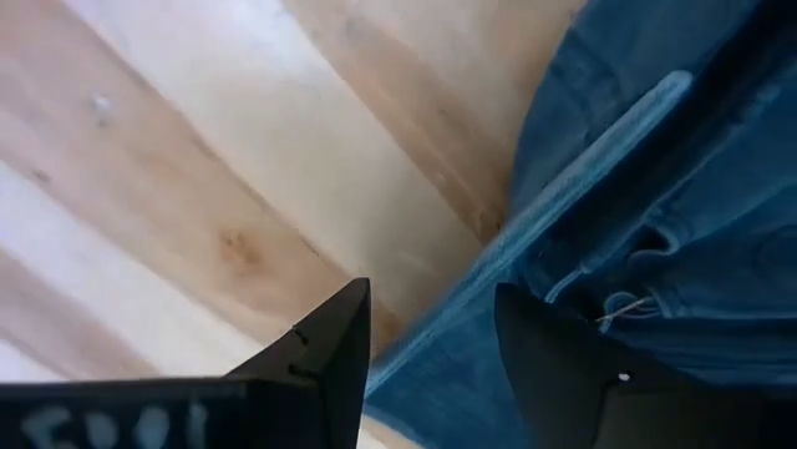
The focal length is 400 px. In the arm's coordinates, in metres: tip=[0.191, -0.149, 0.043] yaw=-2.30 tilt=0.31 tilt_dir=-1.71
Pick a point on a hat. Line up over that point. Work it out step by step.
Hat: pixel (648, 187)
Going straight down, the gripper lands at: (399, 259)
Error right in the image ~ 0.065 m
Error up in the image ~ 0.029 m
Image right, in the arm's axes = (cos(yaw), sin(yaw)) = (cos(-2.30), sin(-2.30)) = (-0.666, -0.746)
Image up, in the arm's axes = (-sin(yaw), cos(yaw)) = (0.746, -0.666)
Move = error right * image right + error up * image up = 0.065 * (-0.666, -0.746) + 0.029 * (0.746, -0.666) = (-0.022, -0.068) m
Goal = tip + move = (0.191, -0.149) + (-0.022, -0.068) = (0.169, -0.217) m
Length of the move = sqrt((-0.022)**2 + (-0.068)**2) = 0.071 m
Lined up already (within 0.02 m)? 0.071 >= 0.02, so no
